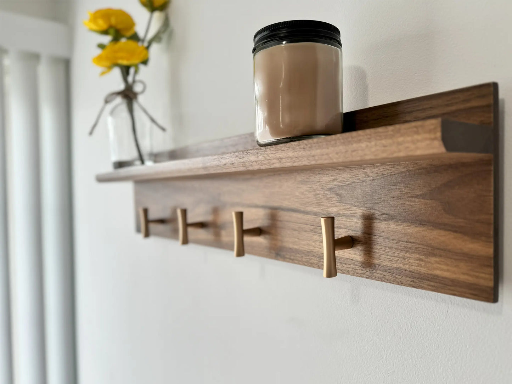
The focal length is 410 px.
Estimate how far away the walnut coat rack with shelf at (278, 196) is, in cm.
36.2
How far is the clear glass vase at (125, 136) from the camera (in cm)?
77.0
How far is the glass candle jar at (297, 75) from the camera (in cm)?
36.6
